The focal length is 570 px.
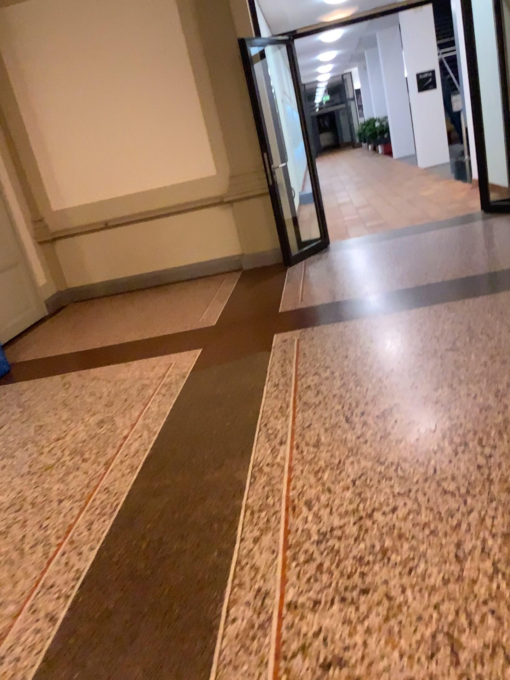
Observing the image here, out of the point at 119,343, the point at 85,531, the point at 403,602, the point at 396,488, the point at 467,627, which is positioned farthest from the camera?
the point at 119,343

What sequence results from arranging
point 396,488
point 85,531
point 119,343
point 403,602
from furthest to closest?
point 119,343 > point 85,531 > point 396,488 > point 403,602

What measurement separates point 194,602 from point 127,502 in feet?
2.48

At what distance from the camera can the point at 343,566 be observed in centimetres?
184

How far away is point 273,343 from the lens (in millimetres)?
4004

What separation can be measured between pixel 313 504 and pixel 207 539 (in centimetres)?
42

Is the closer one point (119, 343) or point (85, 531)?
point (85, 531)

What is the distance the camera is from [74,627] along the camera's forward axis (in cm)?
185

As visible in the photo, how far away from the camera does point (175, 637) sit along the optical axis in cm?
170

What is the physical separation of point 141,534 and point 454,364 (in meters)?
1.83

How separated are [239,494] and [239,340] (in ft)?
6.59

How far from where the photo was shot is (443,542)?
6.04 feet

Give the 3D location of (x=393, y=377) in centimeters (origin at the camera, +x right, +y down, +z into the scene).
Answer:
(76, 24, 308)

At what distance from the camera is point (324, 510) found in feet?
6.98

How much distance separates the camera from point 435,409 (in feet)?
8.68

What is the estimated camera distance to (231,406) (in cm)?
317

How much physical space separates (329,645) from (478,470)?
3.04 ft

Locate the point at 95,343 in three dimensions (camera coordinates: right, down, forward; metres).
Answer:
(-1.38, 0.09, 4.96)

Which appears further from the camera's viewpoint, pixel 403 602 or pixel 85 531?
pixel 85 531

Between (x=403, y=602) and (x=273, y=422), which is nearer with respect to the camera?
(x=403, y=602)

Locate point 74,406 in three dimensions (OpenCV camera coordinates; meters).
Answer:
(-1.18, 0.48, 3.73)

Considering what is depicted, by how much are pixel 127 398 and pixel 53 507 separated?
1.14 meters

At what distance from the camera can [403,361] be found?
3252mm
